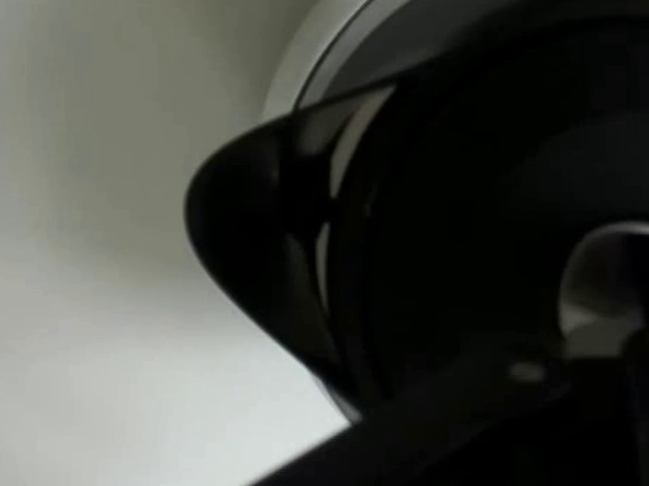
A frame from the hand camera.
### Depth estimate for the black lid at (473, 200), please. Report lengths in millimeters.
It's about 169 mm away.

### Is the point at (288, 408) or is the spout at (248, 215) the farther one from the camera?
The point at (288, 408), I'd say.

### How far is the point at (637, 139) from where the picture was taken in millimeters?
164 mm or so.

### i need the depth for the point at (381, 65)
Report lengths in millimeters.
Looks like 181 mm.

### Is the point at (242, 15) nearer the camera than the point at (509, 11) is?
no

### how far away is the point at (480, 365) from the camera in this shot
Report lengths in millimeters.
Roughly 120 mm.

### How far does the camera sit from the point at (555, 363) in millimeters?
It's 121 mm away.

